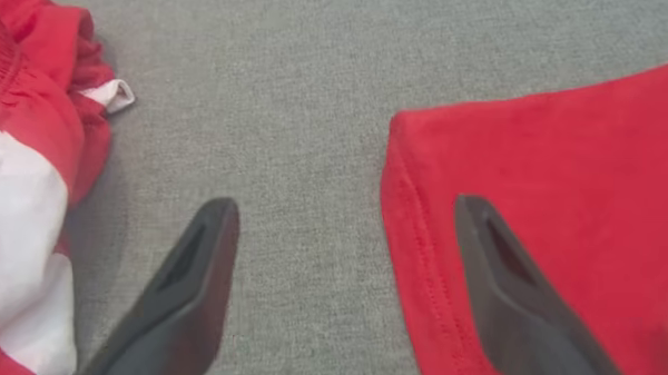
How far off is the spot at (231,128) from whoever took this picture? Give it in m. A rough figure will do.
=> 0.25 m
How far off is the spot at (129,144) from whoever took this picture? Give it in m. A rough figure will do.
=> 0.26 m
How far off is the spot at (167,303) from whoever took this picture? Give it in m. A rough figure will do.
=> 0.08 m
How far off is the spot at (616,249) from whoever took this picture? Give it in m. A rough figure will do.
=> 0.19 m
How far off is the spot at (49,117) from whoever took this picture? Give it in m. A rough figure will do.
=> 0.21 m
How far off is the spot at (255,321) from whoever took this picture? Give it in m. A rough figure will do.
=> 0.20 m
